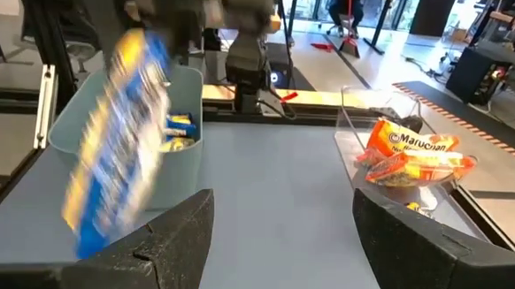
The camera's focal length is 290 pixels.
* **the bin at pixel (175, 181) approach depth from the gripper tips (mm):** 248
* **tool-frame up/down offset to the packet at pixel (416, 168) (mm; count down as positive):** +110
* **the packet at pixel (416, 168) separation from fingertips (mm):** 374
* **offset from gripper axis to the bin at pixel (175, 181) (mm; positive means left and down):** (+127, +112)
